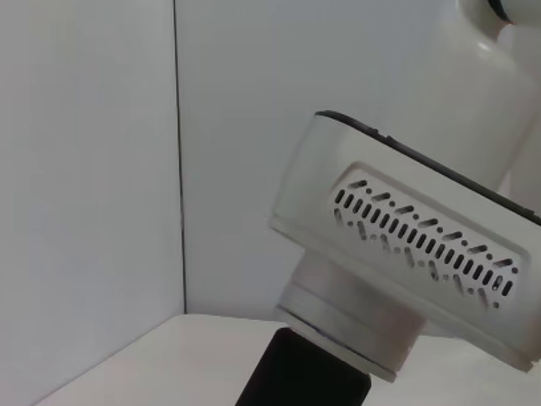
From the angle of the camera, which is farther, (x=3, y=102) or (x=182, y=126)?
(x=182, y=126)

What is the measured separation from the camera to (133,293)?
3.023ft

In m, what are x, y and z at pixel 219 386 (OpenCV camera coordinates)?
(-0.050, 0.179, 0.798)

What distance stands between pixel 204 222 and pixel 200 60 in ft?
0.67

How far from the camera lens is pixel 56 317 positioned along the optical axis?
783 millimetres

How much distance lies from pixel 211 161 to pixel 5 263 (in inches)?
13.91

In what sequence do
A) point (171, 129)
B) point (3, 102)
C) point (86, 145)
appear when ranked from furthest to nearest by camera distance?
point (171, 129) → point (86, 145) → point (3, 102)

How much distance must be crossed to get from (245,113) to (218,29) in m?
0.11

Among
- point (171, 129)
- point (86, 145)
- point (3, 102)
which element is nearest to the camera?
point (3, 102)

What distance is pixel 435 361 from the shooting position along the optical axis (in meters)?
0.86

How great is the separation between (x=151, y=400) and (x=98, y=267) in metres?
0.16

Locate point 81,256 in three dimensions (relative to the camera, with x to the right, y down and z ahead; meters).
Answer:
(-0.190, 0.054, 0.818)

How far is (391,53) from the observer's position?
0.92 metres

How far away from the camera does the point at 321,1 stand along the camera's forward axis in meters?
0.94

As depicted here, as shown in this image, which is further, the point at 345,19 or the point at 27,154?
the point at 345,19

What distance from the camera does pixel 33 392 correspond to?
756mm

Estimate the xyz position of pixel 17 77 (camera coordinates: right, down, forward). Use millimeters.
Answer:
(-222, -111, 711)

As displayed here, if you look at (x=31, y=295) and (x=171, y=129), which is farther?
(x=171, y=129)

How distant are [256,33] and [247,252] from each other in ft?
0.89

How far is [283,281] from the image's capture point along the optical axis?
100.5 centimetres

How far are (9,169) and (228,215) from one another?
35.5 cm

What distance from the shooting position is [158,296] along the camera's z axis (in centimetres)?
97.7

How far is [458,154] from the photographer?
344 mm
